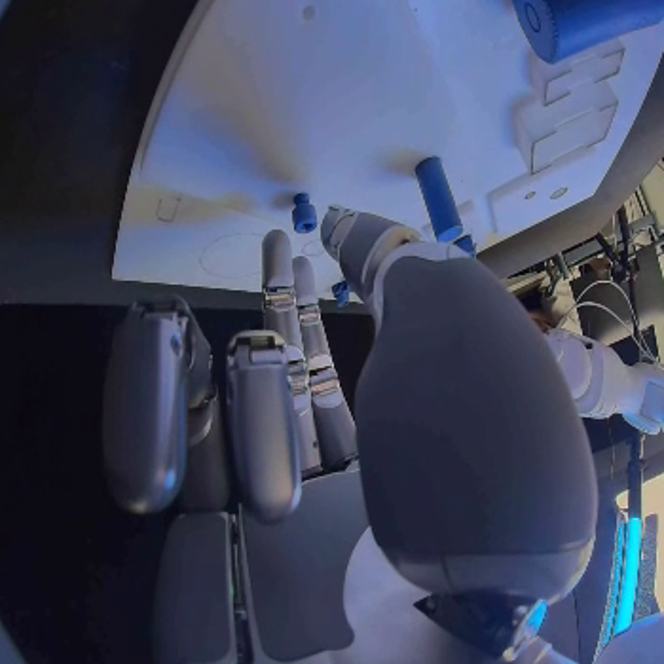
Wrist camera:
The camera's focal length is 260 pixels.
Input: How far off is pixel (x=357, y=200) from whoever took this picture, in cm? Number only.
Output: 16.7
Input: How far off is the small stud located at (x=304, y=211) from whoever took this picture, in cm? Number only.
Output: 12.6
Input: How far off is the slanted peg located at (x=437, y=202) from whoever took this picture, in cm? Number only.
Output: 11.9
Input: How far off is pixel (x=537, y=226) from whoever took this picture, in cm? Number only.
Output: 28.8
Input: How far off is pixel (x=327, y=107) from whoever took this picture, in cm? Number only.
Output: 9.8
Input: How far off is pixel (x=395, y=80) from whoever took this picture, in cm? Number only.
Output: 9.0
